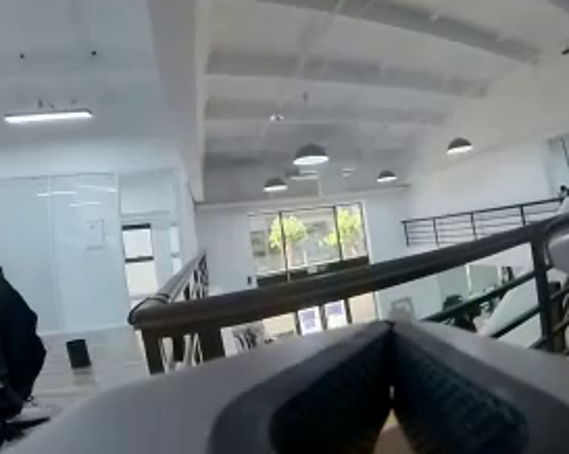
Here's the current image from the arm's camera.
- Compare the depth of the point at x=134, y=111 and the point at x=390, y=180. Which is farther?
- The point at x=390, y=180
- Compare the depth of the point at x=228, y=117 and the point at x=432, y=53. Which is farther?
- The point at x=228, y=117
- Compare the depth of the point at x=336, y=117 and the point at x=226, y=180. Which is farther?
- The point at x=226, y=180
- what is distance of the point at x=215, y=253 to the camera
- 20.7 feet
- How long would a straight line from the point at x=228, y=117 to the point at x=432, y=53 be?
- 10.8 feet
